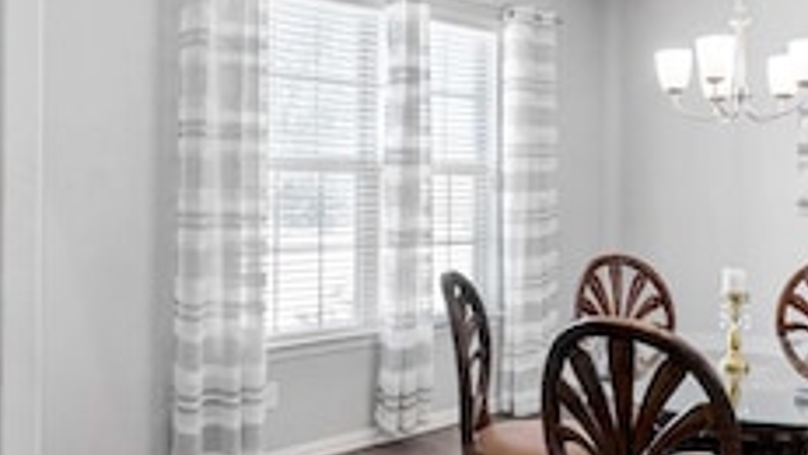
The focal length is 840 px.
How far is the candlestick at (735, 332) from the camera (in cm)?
284.0
